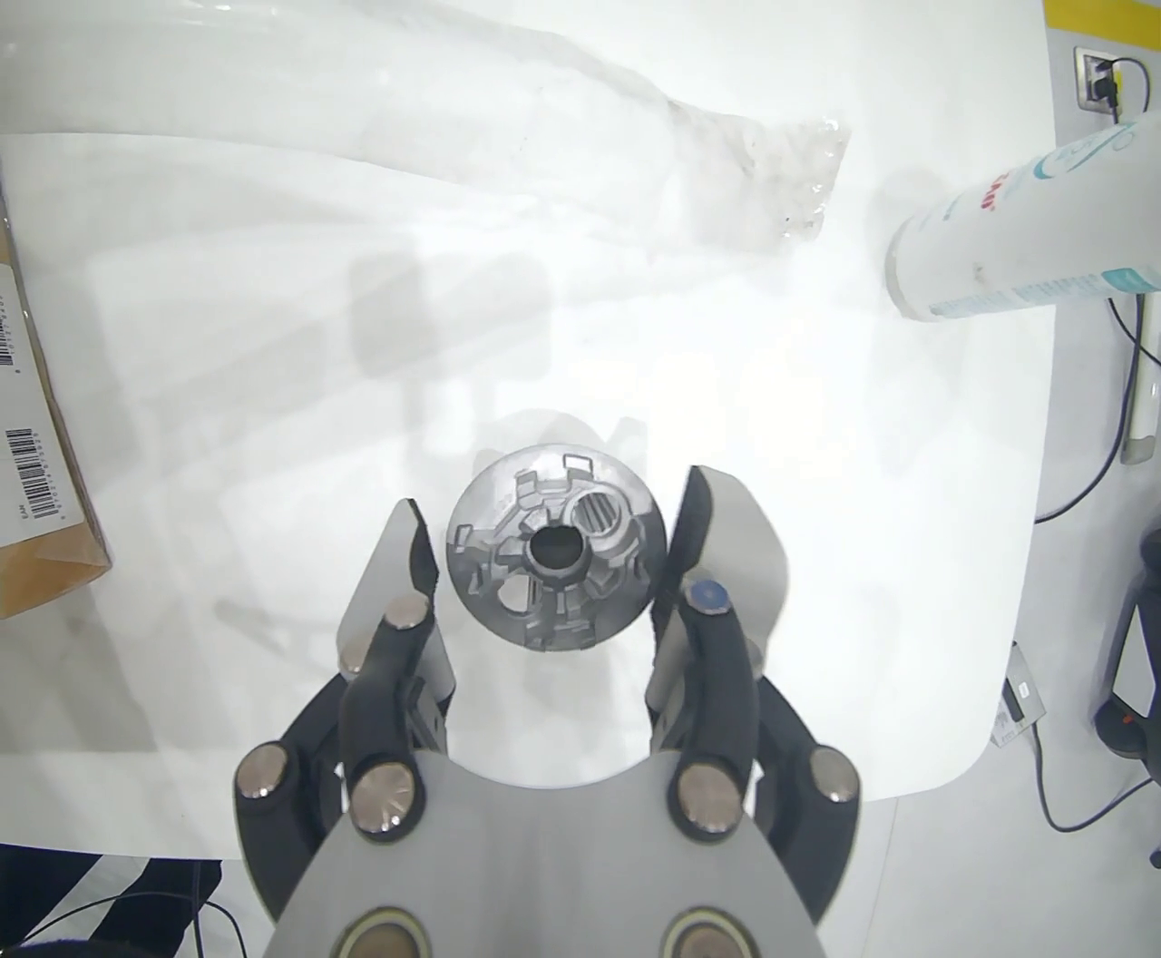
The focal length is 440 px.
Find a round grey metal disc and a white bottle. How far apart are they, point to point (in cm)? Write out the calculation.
Round grey metal disc: pixel (553, 562), depth ~ 10.9 cm
White bottle: pixel (1015, 247), depth ~ 10.0 cm
Offset across the image ~ 14.6 cm
Depth offset = 10.9 - 10.0 = 0.9 cm
Distance = sqrt(offset across the image**2 + depth offset**2) = sqrt(14.6**2 + 0.9**2) = 14.6 cm
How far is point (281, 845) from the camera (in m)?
0.061
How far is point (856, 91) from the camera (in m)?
0.133
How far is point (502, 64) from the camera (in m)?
0.132
